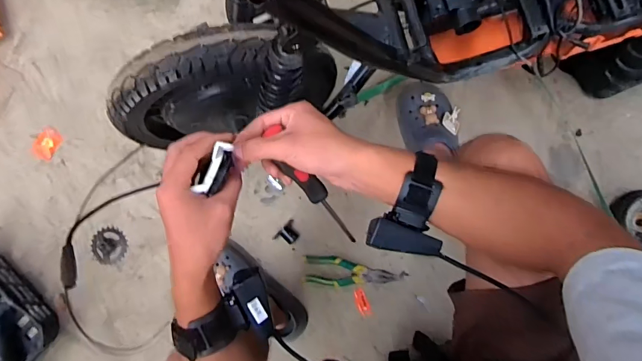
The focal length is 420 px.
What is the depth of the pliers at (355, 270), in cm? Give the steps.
Edge pixels: (308, 274), (407, 276)
Physical size parallel to the image plane ≈ 21.2 cm
Size in the image = sqrt((407 - 308)^2 + (276 - 274)^2) = 99 px
Depth = focal length * physical size / size in the image = 420 * 21.2 / 99 = 89.9 cm
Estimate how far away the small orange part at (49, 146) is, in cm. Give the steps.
Edge pixels: (56, 130), (36, 157)
Physical size parallel to the image plane ≈ 8.0 cm
Size in the image = sqrt((56 - 36)^2 + (157 - 130)^2) = 34 px
Depth = focal length * physical size / size in the image = 420 * 8.0 / 34 = 98.8 cm
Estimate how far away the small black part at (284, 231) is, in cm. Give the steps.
Edge pixels: (293, 219), (273, 239)
Physical size parallel to the image plane ≈ 6.2 cm
Size in the image = sqrt((293 - 273)^2 + (239 - 219)^2) = 28 px
Depth = focal length * physical size / size in the image = 420 * 6.2 / 28 = 93.0 cm
